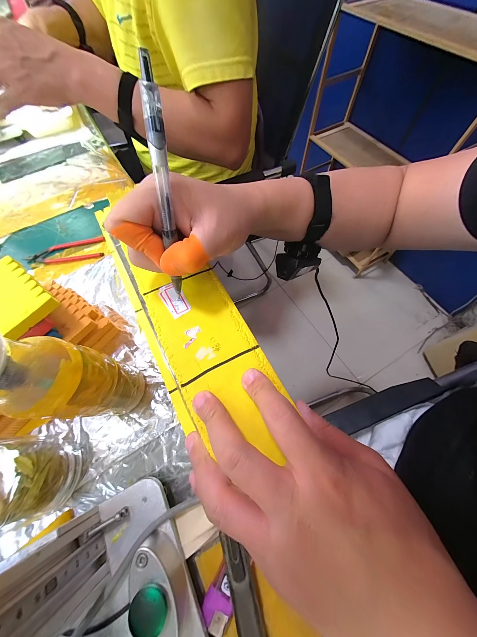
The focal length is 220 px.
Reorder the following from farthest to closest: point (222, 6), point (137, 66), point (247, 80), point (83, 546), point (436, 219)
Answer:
point (137, 66) → point (247, 80) → point (222, 6) → point (436, 219) → point (83, 546)

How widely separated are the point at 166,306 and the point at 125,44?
1.773ft

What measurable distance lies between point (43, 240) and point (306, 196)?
0.400 metres

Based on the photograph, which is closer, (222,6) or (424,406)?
(222,6)

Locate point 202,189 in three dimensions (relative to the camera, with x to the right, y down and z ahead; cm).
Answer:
(-2.7, -9.6, 16.3)

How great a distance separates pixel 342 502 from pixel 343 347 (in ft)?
3.365

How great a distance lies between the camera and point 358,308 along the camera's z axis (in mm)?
1145

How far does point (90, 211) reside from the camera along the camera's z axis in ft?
1.223

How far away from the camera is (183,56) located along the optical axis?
330mm

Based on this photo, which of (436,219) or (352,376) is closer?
(436,219)

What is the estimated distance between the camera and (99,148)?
1.501 ft

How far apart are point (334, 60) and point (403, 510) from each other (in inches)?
52.20

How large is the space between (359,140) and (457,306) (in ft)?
3.010

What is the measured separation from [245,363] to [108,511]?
0.169 metres

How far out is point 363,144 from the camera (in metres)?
1.039

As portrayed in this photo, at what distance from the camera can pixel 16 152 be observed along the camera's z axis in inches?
18.62

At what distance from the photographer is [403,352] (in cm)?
102.3

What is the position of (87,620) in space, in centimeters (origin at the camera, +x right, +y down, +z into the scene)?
(-10.3, 20.5, 14.8)

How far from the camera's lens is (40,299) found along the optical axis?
19.4cm

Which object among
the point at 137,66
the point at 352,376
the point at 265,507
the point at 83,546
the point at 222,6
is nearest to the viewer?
the point at 265,507

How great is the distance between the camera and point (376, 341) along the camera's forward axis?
3.489 ft

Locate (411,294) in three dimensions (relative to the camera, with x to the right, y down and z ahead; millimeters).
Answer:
(923, -130, 1165)

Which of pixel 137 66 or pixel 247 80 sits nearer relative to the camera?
pixel 247 80
